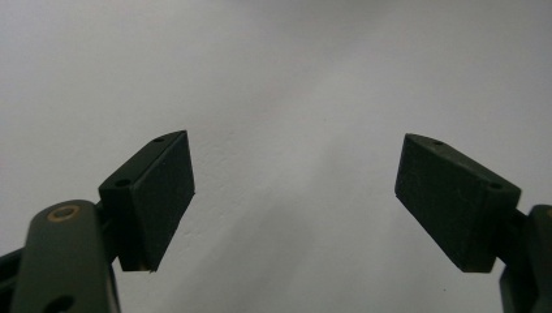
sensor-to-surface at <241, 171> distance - 15 cm
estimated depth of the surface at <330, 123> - 17 cm
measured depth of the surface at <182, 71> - 19 cm
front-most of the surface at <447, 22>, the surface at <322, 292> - The surface at <322, 292>
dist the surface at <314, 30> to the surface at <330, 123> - 8 cm
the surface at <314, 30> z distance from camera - 20 cm
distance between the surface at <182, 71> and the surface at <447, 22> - 19 cm
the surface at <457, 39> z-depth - 19 cm
